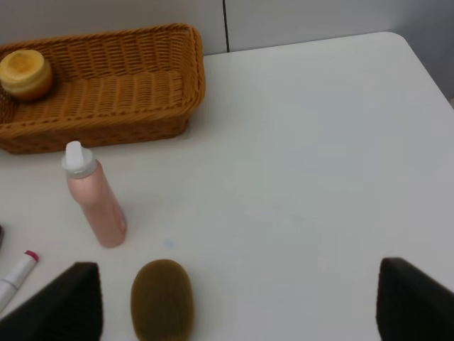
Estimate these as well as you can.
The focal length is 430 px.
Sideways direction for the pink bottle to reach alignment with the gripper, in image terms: right.
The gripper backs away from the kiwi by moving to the right.
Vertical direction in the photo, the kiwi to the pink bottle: up.
